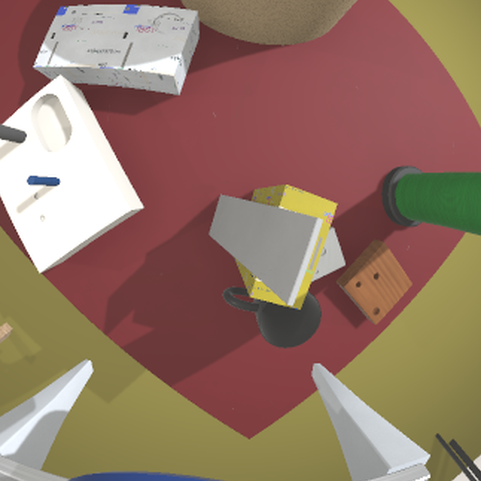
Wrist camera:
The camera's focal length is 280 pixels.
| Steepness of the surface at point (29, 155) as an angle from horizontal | 0° |
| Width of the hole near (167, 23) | 3.3 cm |
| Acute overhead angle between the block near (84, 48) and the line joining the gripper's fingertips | 14° |
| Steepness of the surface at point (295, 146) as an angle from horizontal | 0° |
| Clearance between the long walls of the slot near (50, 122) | 4.4 cm |
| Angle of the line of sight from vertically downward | 11° |
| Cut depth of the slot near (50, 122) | 1.6 cm |
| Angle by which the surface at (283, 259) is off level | 77° |
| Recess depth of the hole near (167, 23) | 0.3 cm |
